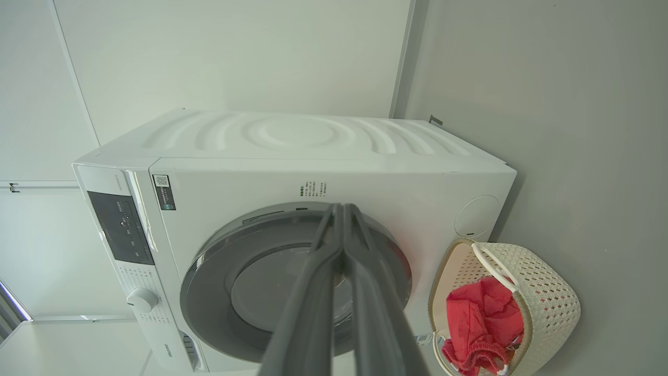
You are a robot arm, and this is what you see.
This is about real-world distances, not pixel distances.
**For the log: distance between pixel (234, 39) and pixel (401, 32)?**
It comes to 50.7 cm.

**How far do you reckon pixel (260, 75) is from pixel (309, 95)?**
Close to 16.3 cm.

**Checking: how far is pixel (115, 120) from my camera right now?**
It's 79.0 cm away.

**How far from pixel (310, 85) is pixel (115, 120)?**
Around 62.9 cm.

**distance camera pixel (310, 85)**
Pixel (310, 85) sits about 82.5 cm away.

